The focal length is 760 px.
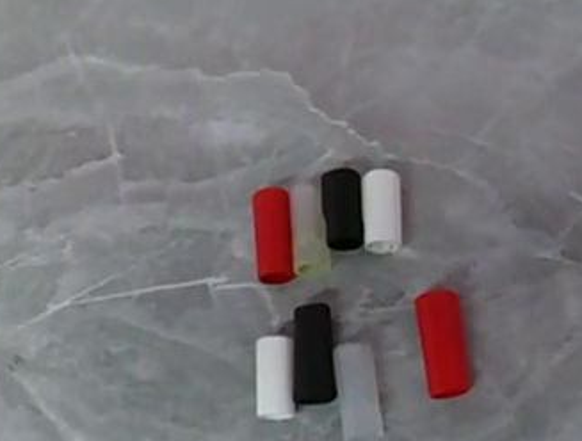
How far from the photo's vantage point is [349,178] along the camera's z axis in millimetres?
309

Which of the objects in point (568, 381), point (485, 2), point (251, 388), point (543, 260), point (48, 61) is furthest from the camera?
point (48, 61)

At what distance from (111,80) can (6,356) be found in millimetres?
158

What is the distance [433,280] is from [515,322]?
37 millimetres

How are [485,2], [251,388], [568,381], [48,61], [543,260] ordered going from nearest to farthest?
[568,381] → [543,260] → [251,388] → [485,2] → [48,61]

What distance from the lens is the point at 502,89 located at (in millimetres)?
312

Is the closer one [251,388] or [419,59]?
[251,388]

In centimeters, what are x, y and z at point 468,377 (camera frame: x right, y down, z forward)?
(6.6, 5.6, 26.8)

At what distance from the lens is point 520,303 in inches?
10.86

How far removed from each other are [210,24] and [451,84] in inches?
5.39

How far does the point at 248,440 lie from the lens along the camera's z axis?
295 mm

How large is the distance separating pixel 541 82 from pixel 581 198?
5.5 centimetres

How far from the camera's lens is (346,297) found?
0.993ft

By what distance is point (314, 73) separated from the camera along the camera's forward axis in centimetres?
35.1

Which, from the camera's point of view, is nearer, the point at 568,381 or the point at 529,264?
the point at 568,381

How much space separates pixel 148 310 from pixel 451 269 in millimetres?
136

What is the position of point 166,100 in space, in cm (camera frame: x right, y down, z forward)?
(-6.2, -6.2, 37.9)

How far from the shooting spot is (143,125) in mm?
378

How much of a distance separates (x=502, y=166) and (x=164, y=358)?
0.17 m

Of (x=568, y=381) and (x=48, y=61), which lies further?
(x=48, y=61)

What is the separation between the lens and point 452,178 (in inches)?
12.04

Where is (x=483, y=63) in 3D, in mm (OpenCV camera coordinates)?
(86, -70, 320)

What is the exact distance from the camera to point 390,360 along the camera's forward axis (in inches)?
11.28
